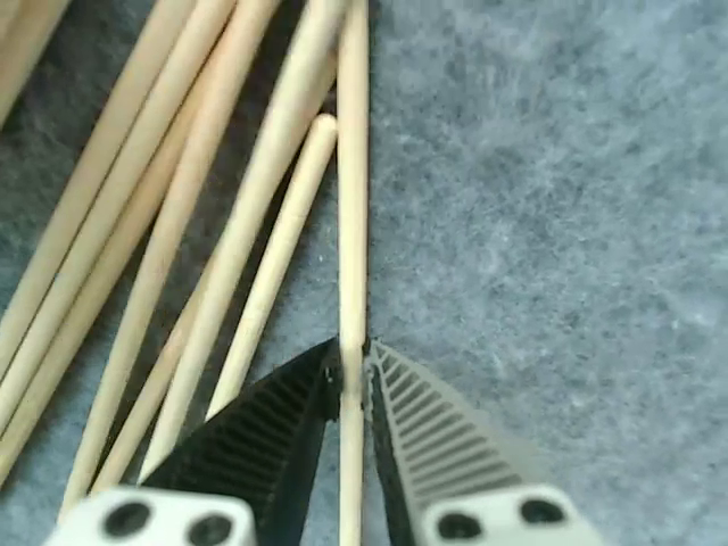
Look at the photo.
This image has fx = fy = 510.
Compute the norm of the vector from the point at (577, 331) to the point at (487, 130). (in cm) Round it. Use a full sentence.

The distance from the point at (577, 331) to the point at (487, 130) is 5 cm.

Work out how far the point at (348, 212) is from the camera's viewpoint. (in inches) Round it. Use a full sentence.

The point at (348, 212) has a depth from the camera of 4 in.

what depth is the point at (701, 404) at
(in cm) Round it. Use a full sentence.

From the viewpoint of this photo, the point at (701, 404) is 12 cm away.

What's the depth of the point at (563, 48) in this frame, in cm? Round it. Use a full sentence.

In this image, the depth of the point at (563, 48) is roughly 9 cm.

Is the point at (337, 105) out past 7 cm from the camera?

yes

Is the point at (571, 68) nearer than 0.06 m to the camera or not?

no

